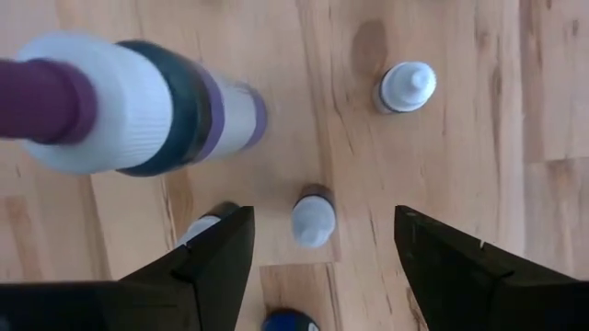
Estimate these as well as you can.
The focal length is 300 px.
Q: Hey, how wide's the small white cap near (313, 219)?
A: Around 0.7in.
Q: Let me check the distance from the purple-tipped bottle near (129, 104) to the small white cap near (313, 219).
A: Around 3.1in.
